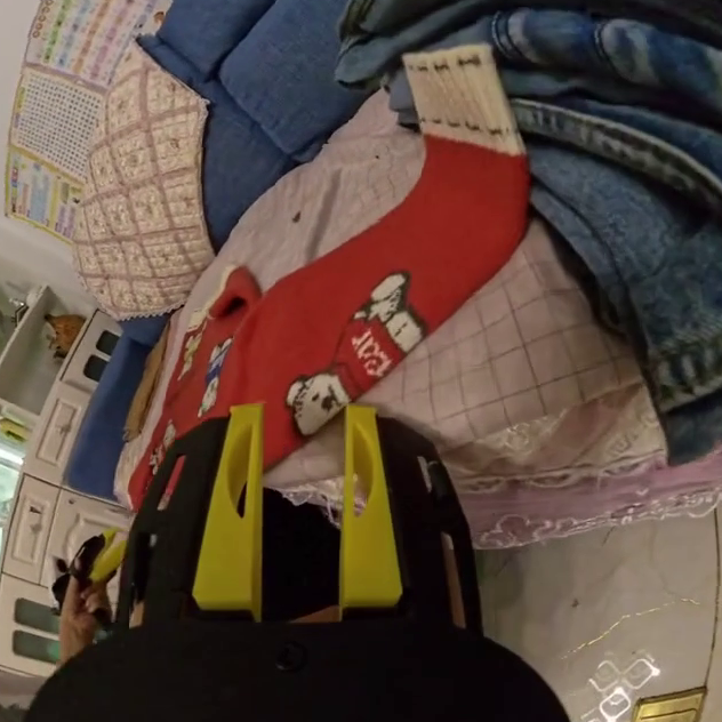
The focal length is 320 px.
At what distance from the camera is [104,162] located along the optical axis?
1.268 metres

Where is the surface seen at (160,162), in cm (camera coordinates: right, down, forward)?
(-90.9, -100.2, 123.2)

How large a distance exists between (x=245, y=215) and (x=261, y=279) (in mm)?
793

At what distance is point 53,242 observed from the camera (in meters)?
2.275

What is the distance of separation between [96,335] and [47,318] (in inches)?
29.80

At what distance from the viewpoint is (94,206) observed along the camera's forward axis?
4.880 ft

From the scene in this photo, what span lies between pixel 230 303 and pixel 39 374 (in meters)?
3.908

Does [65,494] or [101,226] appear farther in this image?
[65,494]

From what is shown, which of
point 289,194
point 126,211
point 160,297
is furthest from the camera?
point 160,297

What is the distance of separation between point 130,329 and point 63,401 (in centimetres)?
110.7

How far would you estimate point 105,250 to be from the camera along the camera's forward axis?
1708 millimetres

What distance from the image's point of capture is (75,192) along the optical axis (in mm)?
1970

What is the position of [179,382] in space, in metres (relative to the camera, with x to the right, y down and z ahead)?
(-0.674, 0.062, 1.088)

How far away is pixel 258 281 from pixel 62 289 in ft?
11.234

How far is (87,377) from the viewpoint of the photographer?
2467 mm

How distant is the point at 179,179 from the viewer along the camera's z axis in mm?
1283

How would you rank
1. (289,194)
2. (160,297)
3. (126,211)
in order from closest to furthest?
1. (289,194)
2. (126,211)
3. (160,297)

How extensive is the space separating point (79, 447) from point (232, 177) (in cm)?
223.1

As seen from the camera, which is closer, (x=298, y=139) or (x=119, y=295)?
(x=298, y=139)

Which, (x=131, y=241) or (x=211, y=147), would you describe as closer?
(x=211, y=147)

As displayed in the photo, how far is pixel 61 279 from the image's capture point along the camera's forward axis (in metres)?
2.502

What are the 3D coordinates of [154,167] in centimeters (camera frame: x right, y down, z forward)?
(-95.5, -100.0, 125.2)

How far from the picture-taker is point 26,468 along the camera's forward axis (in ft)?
5.751
